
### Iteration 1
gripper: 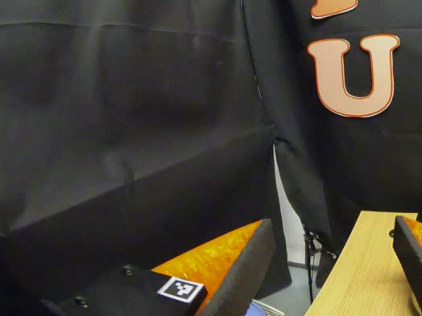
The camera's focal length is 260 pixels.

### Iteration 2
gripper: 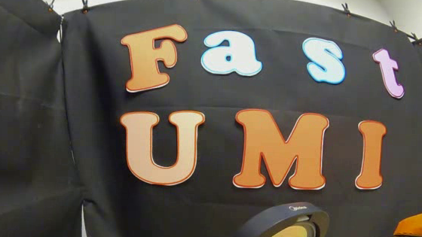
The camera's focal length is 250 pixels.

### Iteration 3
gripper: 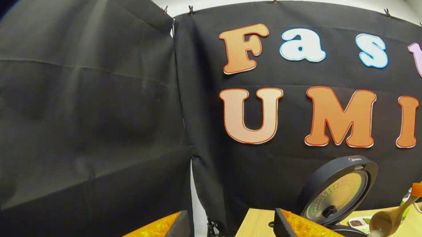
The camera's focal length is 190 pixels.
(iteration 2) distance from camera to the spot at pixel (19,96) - 59.4cm
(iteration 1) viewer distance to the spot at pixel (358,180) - 82.0cm
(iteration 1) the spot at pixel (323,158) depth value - 93.5cm
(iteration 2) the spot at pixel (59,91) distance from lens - 84.3cm
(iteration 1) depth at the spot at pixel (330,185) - 96.6cm
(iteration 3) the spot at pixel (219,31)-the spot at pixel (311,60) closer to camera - the spot at pixel (311,60)
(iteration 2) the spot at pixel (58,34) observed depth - 91.0cm
